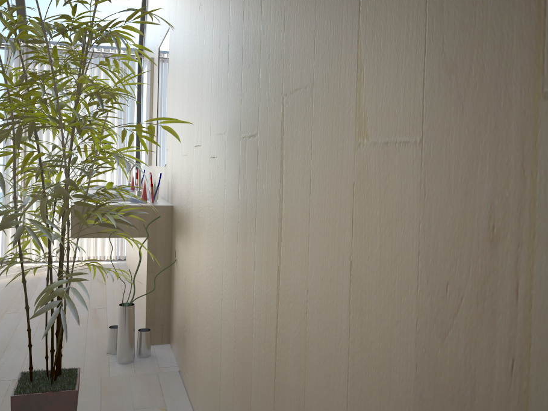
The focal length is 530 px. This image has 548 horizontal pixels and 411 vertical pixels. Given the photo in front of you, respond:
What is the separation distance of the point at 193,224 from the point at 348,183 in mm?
1517

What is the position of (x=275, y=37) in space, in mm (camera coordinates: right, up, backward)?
(4, 395, -1230)

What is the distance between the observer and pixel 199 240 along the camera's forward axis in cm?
215

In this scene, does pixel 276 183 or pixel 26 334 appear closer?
pixel 276 183

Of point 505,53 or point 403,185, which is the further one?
point 403,185

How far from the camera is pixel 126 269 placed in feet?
16.4

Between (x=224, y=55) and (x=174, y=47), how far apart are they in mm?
1326

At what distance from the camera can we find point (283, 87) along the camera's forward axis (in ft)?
3.85

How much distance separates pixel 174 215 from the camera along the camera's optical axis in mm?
2885

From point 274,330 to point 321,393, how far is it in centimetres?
28

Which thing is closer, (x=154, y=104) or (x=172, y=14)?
(x=172, y=14)

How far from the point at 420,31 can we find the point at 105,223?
4.44 ft

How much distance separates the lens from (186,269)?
2449mm

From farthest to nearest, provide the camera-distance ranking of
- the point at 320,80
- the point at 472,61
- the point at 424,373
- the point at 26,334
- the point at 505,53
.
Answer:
the point at 26,334, the point at 320,80, the point at 424,373, the point at 472,61, the point at 505,53

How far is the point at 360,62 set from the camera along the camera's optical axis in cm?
83

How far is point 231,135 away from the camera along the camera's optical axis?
1642 mm

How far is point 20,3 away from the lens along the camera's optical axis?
466 cm

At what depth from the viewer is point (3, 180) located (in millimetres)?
1453

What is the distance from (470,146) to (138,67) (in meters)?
5.14

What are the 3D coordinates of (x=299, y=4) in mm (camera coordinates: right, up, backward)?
(53, 415, -1080)

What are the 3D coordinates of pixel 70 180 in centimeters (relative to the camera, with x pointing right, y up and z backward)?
(-57, 7, -147)

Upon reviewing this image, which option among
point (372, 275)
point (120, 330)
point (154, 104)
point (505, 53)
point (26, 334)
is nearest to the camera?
point (505, 53)

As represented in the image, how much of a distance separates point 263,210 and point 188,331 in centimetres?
124
